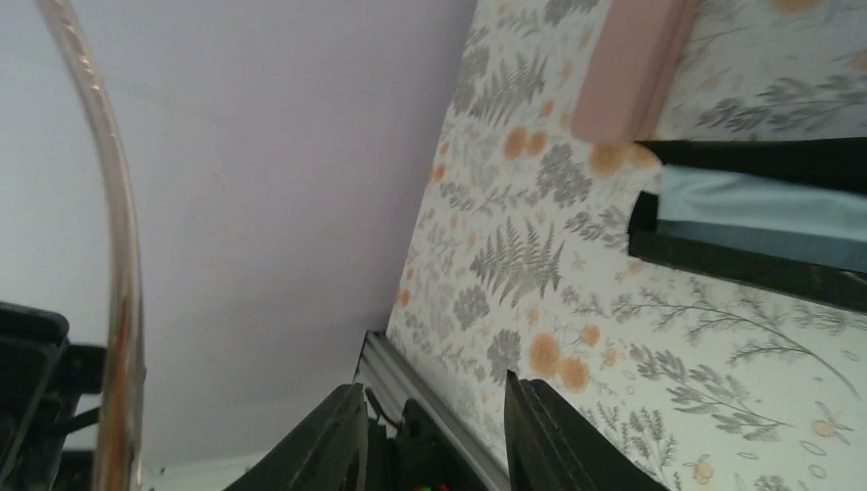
Question: Tell me: which way should the gripper move sideways to line up with the pink case at pixel (x=648, y=25), left or right?
Answer: right

Question: Which lateral direction in the image, right or left, should the light-blue cloth at pixel (x=705, y=196) be shifted to align with the gripper?
Answer: left

Question: The pink case at pixel (x=648, y=25) stays where it is. Does the light-blue cloth at pixel (x=705, y=196) need to move up or down in the image to get there?
Answer: up

